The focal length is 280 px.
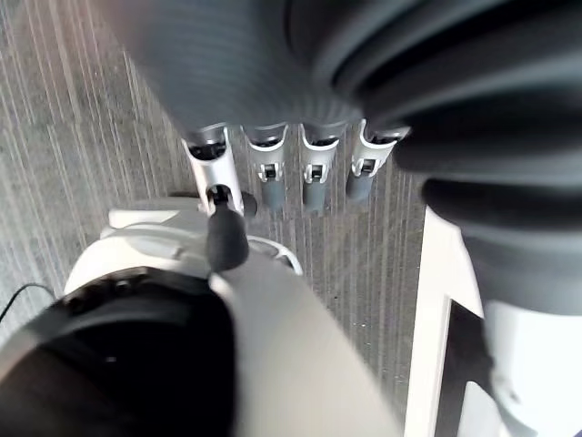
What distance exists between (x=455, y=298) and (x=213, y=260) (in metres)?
0.636

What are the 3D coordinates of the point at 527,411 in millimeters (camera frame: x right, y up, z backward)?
(84, -65, -104)

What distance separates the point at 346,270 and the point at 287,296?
0.570m

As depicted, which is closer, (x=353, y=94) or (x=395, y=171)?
(x=353, y=94)

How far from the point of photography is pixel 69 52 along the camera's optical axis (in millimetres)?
450

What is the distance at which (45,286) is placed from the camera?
598mm

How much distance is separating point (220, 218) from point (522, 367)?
12.4cm

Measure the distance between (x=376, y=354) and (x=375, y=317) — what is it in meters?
0.137

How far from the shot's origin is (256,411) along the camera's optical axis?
0.308 feet

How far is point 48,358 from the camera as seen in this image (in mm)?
110

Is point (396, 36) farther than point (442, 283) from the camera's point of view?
No

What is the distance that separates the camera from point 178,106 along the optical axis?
0.085 metres

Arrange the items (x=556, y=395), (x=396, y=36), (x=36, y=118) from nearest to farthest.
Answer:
(x=396, y=36) → (x=556, y=395) → (x=36, y=118)

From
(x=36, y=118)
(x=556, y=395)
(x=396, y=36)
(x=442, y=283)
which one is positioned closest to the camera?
(x=396, y=36)

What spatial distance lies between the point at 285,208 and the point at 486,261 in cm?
54.1

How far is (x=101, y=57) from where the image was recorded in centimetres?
45.9

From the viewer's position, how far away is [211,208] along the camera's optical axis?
0.140 meters

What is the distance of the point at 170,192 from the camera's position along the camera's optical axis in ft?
1.826

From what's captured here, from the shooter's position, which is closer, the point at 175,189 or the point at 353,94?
the point at 353,94

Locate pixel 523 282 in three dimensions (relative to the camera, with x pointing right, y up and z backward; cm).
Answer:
(5.1, -1.1, -6.4)

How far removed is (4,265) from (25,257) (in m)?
0.049

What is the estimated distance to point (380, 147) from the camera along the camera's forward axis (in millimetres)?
130

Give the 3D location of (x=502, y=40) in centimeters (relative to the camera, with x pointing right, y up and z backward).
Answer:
(3.1, 3.0, -4.3)
